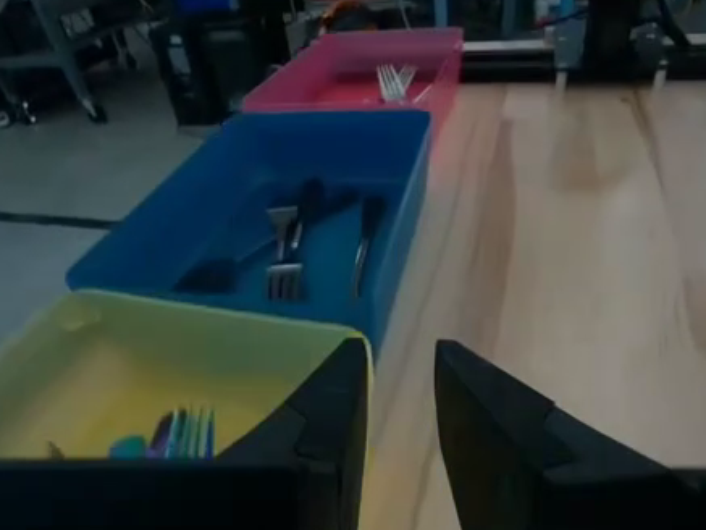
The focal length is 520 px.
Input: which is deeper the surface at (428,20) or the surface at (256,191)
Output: The surface at (428,20)
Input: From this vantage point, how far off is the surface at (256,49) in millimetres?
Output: 2861 millimetres
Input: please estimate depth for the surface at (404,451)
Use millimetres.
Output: 258 millimetres
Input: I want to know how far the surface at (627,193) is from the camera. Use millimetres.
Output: 419 millimetres
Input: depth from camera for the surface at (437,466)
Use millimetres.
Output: 249 millimetres
